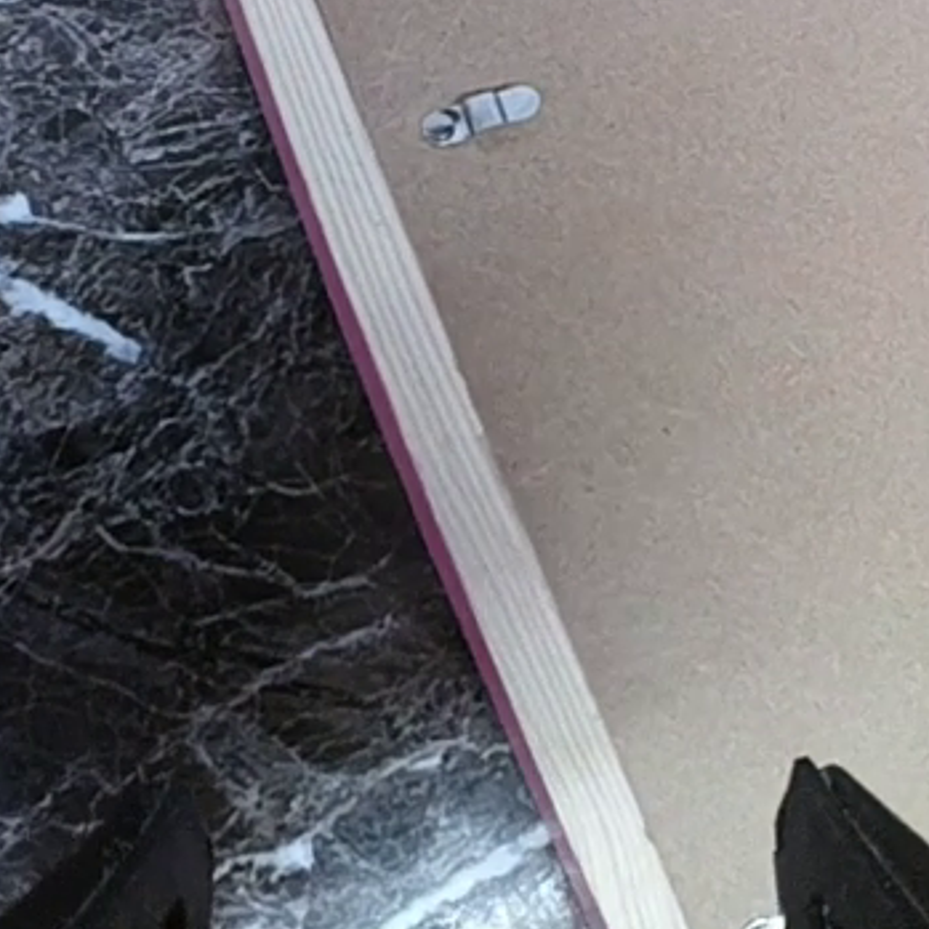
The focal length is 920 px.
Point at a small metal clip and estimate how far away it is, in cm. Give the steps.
Pixel: (493, 107)
Endpoints: (425, 132), (538, 93)
Span in the image = sqrt((538 - 425)^2 + (132 - 93)^2) = 120 px
True span: about 2.4 cm
Depth = focal length * true span / span in the image = 920 * 2.4 / 120 = 18.4 cm
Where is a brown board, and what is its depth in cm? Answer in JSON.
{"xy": [885, 360], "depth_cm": 18.6}
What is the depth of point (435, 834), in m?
0.160
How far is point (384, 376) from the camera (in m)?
0.158
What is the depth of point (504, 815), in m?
0.163
